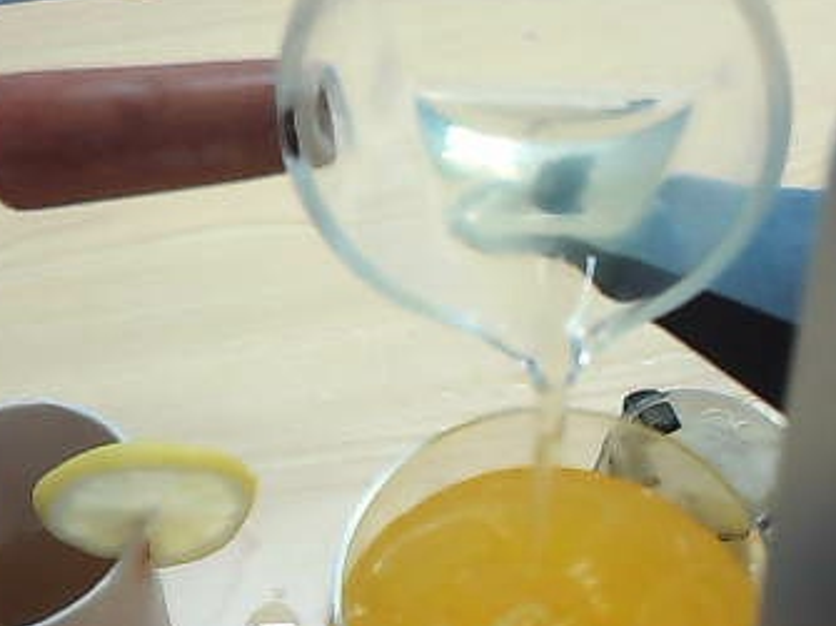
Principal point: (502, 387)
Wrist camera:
**What translation vector, in inches, points from the camera to the lemon slice? Axes: x right, y down, z forward.**
(-3.3, 1.1, 11.3)

**Relative to the camera, what is the 3D location of the reddish-brown handle nub? Give three values in inches along the axes x right, y down, z forward.**
(-2.3, -1.3, 6.0)

